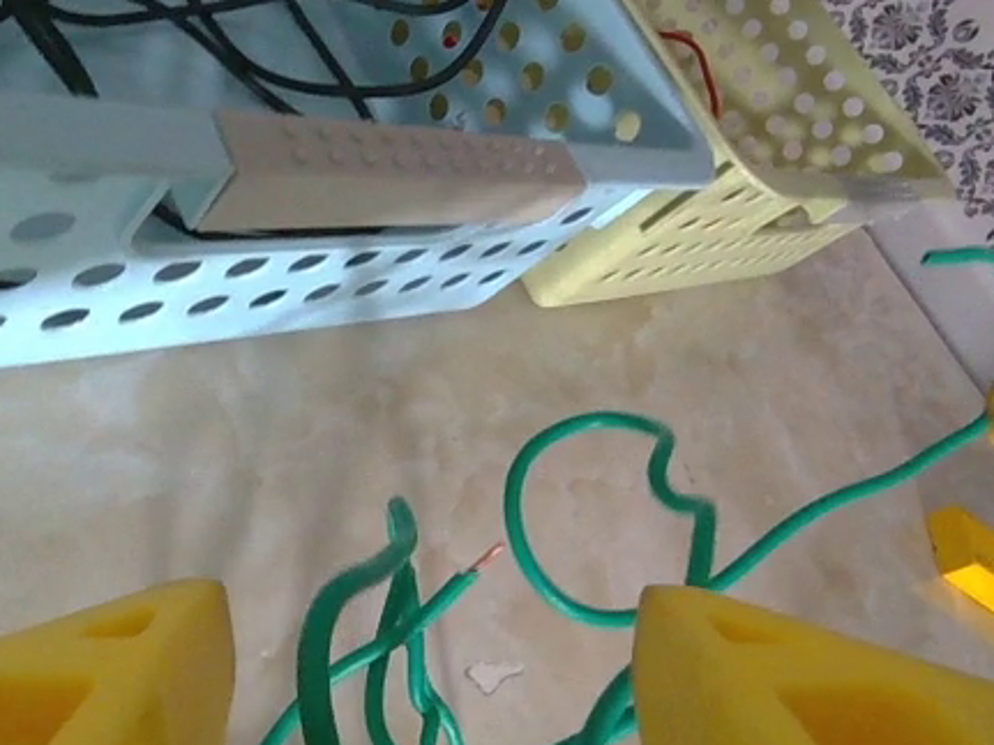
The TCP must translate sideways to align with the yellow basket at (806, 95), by 169mm to the right.
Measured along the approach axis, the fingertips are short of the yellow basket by 340mm.
